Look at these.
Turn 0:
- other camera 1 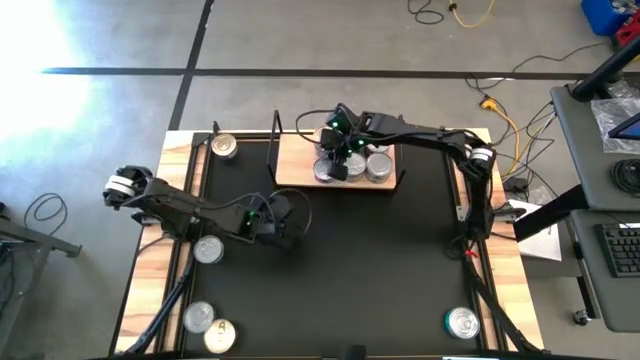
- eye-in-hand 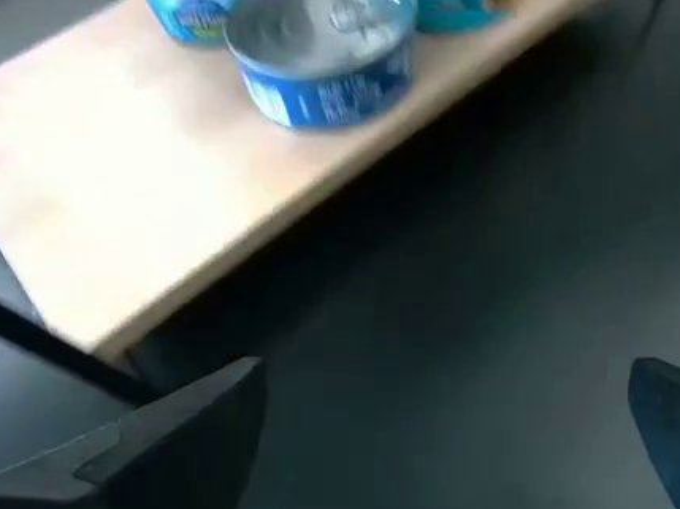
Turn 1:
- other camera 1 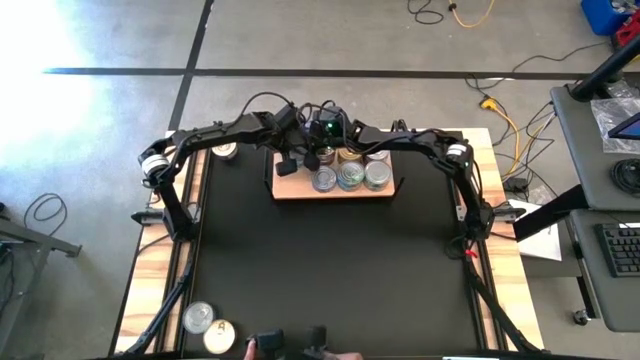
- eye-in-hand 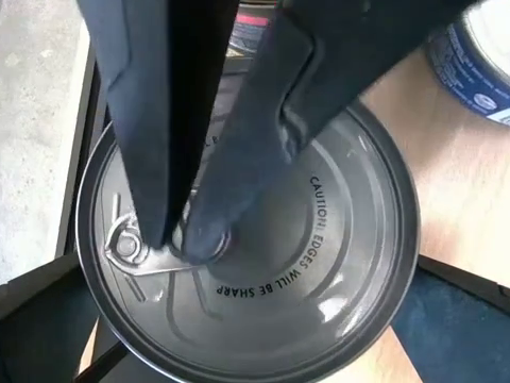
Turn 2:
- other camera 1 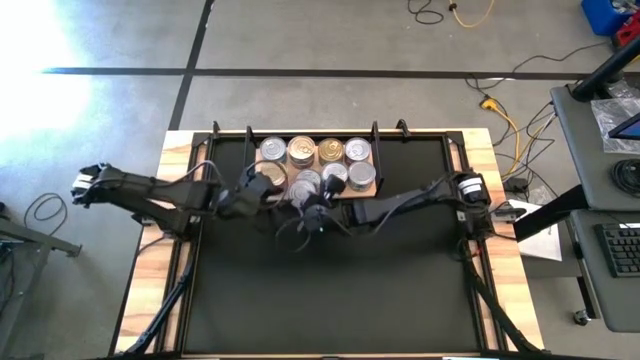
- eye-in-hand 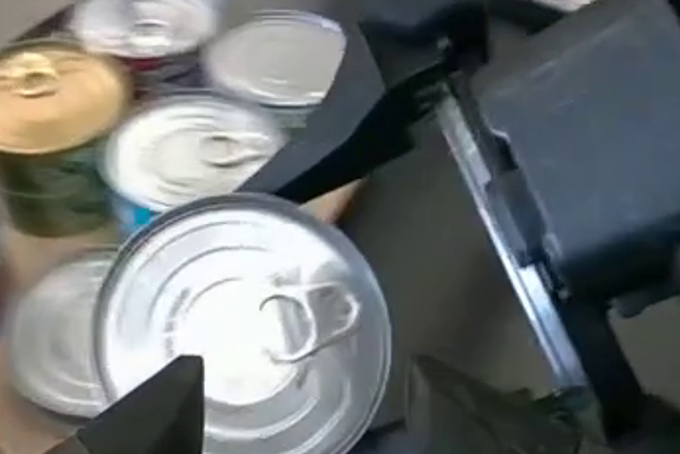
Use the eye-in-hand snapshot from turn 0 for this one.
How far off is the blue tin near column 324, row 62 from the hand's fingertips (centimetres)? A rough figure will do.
16 centimeters.
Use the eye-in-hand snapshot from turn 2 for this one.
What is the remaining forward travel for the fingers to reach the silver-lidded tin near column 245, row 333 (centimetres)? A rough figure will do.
6 centimeters.
